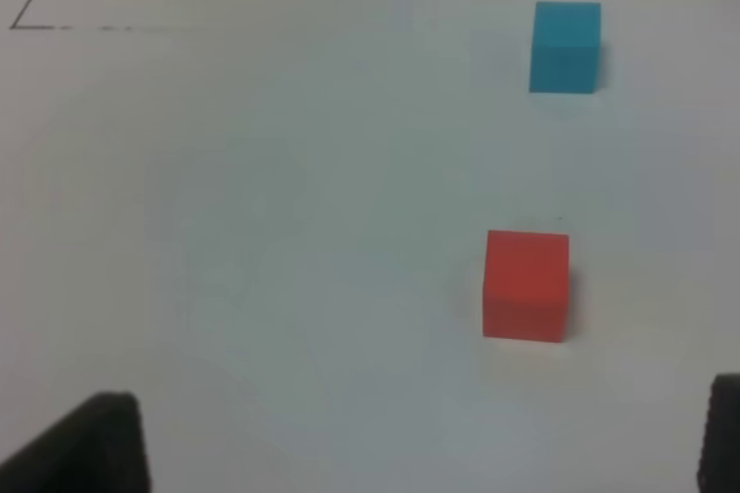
### Compared with the jaws, is the single red cube at (525, 287) on the left or the right? Use a full sentence.
The side of the gripper that the single red cube at (525, 287) is on is the right.

### left or right for the single cyan cube at (566, 47)
Use a full sentence.
To line up with the single cyan cube at (566, 47), the gripper must shift right.

### If I'm looking through this camera, how far away is the single red cube at (525, 287)? Roughly is fine. Use a full sentence.
The single red cube at (525, 287) appears at a camera distance of 37 cm.

### What is the depth gap between the gripper fingertips and the single cyan cube at (566, 47), along the approach direction only? Roughly is fine. Use a full sentence.
Along where the gripper points, the separation between its tips and the single cyan cube at (566, 47) is 37 cm.

